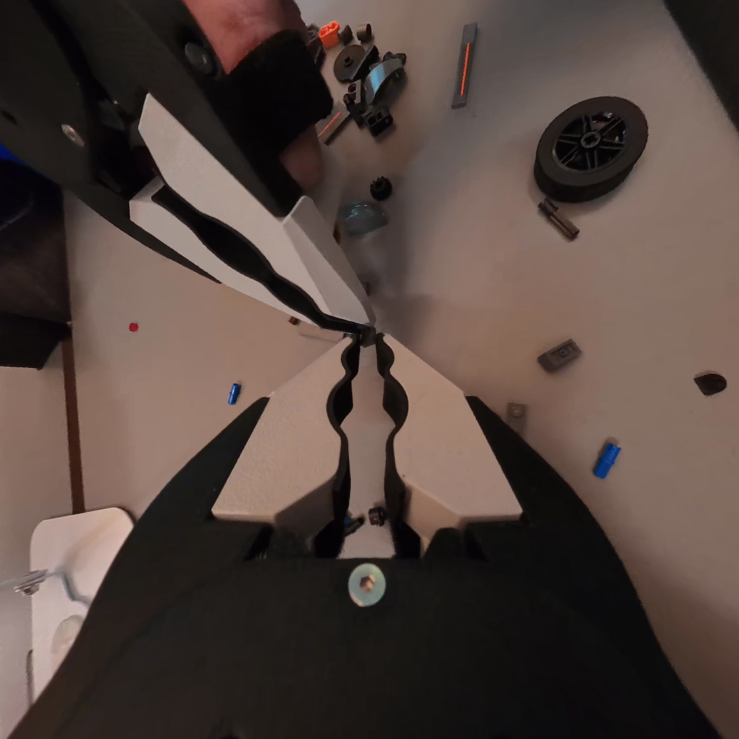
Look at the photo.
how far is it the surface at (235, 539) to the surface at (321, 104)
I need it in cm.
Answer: 12.4
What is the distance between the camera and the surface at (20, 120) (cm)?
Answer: 9.2
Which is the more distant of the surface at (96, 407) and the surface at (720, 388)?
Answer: surface at (96, 407)
